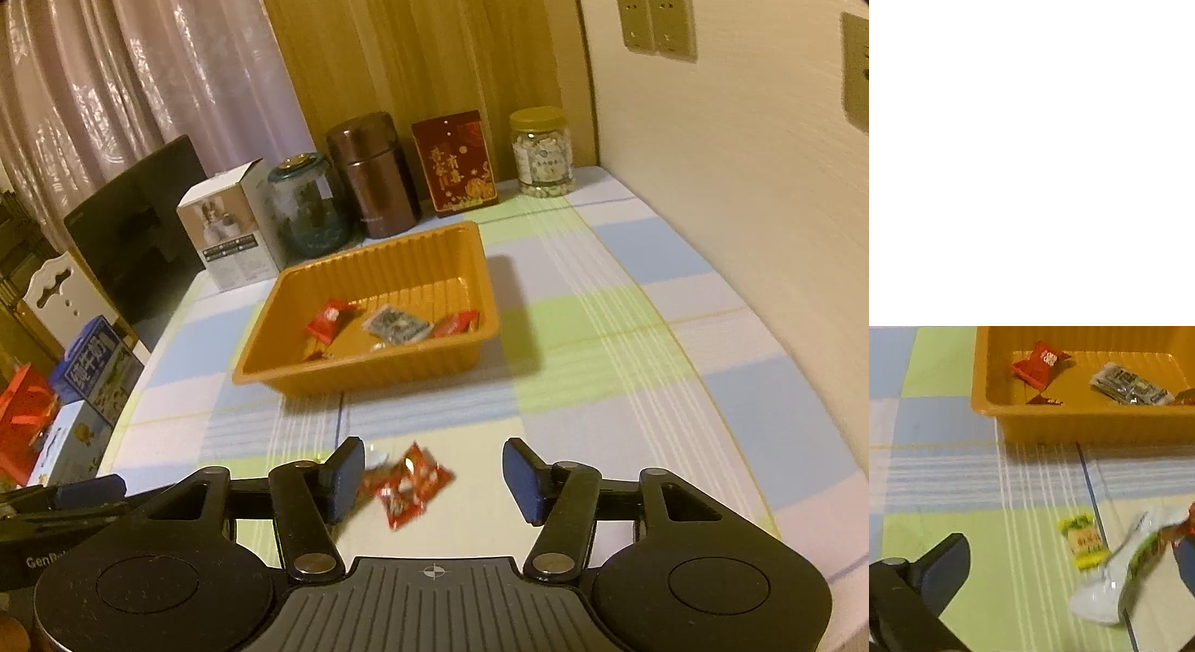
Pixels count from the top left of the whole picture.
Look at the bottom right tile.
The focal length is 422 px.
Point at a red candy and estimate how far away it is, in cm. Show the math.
Pixel: (1040, 362)
Edges: (1024, 383), (1051, 348)
Apparent span = √((1051 − 1024)² + (383 − 348)²) = 44 px
Actual span ≈ 4.9 cm
Distance from the camera = focal length × actual span / apparent span = 422 × 4.9 / 44 = 47.0 cm
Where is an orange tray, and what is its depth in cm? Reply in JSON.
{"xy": [1115, 427], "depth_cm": 37.8}
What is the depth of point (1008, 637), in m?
0.261
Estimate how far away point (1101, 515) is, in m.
0.348
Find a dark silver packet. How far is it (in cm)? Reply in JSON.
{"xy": [1130, 385], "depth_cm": 43.9}
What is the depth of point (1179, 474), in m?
0.388
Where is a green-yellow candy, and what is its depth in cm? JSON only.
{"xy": [1084, 541], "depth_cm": 31.5}
